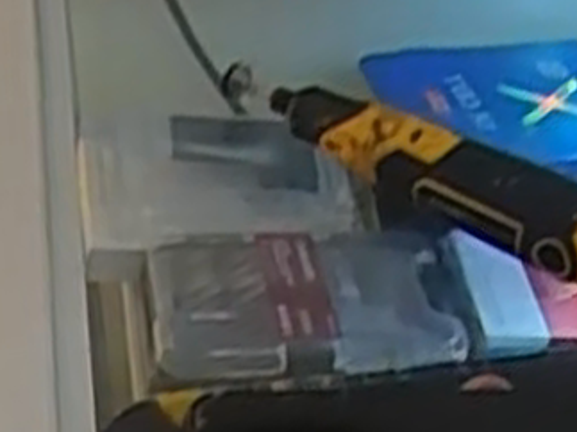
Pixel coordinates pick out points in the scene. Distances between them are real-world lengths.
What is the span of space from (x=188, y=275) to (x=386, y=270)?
9.9cm

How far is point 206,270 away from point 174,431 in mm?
314

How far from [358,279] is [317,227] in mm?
51

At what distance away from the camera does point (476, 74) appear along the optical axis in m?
0.745

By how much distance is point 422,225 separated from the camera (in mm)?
731

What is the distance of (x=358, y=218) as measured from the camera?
0.732 m

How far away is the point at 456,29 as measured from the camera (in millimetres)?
780

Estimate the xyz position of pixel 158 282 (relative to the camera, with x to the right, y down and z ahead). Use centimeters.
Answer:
(-6.5, 3.3, 70.8)

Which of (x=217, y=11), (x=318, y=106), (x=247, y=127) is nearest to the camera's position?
(x=318, y=106)

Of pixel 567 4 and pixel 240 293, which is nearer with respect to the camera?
pixel 240 293

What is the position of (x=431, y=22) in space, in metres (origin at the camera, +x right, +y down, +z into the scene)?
(0.075, -0.102, 0.760)

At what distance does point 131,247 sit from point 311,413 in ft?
1.089

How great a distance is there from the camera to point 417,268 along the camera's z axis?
2.322 ft

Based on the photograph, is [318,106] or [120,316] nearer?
[318,106]

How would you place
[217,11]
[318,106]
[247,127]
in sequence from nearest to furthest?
[318,106] < [217,11] < [247,127]

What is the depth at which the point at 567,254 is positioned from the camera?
441 millimetres

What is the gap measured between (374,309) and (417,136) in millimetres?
223

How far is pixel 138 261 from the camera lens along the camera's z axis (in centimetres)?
72.3

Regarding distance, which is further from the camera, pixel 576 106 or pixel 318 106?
pixel 576 106

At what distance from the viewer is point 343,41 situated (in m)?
0.750

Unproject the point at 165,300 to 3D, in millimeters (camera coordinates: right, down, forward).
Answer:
(-60, 41, 691)

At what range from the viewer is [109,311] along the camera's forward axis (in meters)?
0.738
